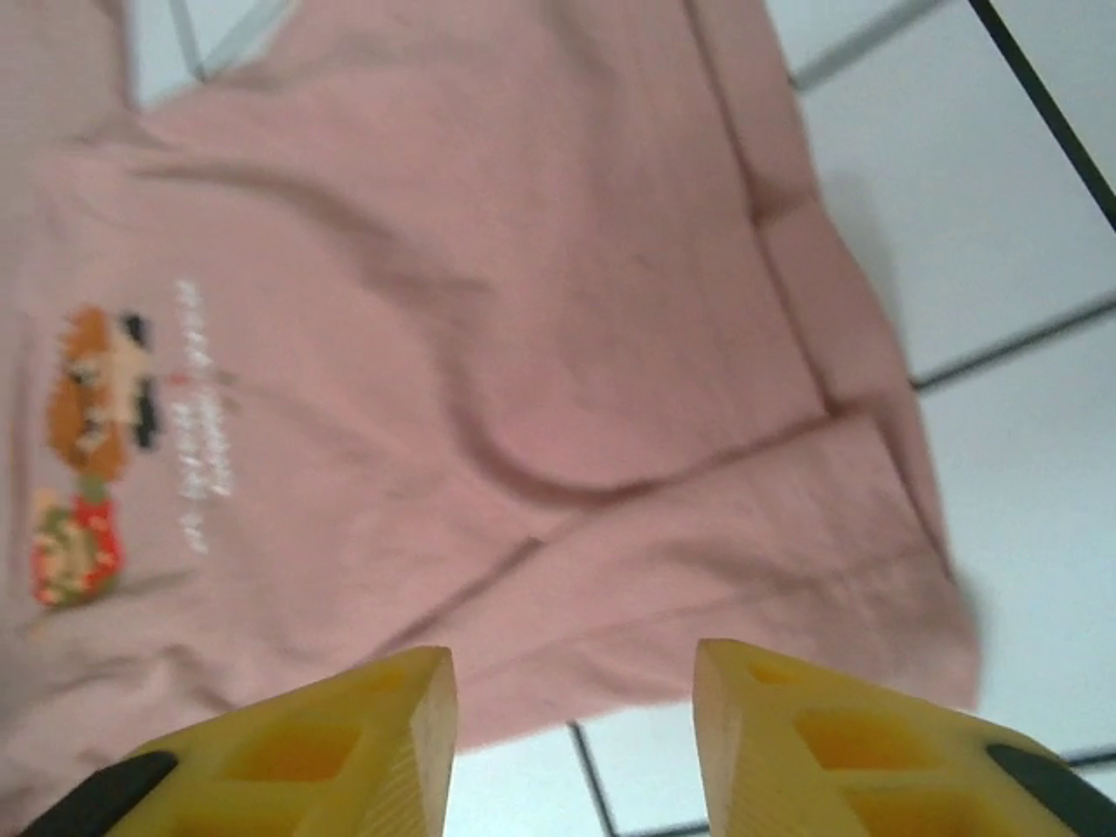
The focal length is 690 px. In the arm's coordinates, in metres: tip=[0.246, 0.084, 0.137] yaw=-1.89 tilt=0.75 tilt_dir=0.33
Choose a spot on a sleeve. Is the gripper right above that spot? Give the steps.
Sleeve: at (820, 558)
Going straight down, the gripper lands at: (785, 580)
Gap right in the image ≈ 0.010 m
Gap up in the image ≈ 0.006 m
Image right, in the arm's axes = (cos(yaw), sin(yaw)) = (cos(-1.89), sin(-1.89)) = (-0.314, -0.949)
Image up, in the arm's axes = (-sin(yaw), cos(yaw)) = (0.949, -0.314)
Move = gap right × image right + gap up × image up = 0.010 × (-0.314, -0.949) + 0.006 × (0.949, -0.314) = (0.003, -0.011) m
Goal = tip + move = (0.246, 0.084) + (0.003, -0.011) = (0.249, 0.073) m
Length of the move = √(0.003² + (-0.011)²) = 0.011 m
Lined up (within 0.02 m)? 0.011 < 0.02, so yes
